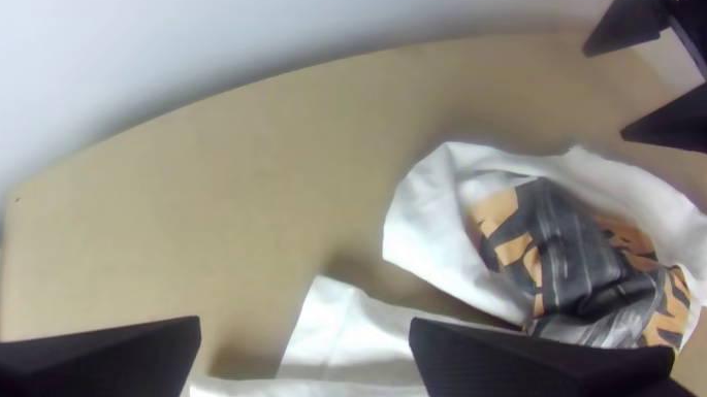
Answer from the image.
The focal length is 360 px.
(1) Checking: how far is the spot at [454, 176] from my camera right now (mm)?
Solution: That's 290 mm.
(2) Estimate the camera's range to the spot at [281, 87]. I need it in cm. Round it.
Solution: Roughly 42 cm from the viewpoint.
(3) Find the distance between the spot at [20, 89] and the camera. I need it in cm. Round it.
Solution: The spot at [20, 89] sits about 39 cm away.
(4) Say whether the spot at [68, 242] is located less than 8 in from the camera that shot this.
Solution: no
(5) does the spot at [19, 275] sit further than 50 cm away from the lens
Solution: no
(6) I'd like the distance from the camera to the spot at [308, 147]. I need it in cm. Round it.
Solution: Looks like 36 cm.
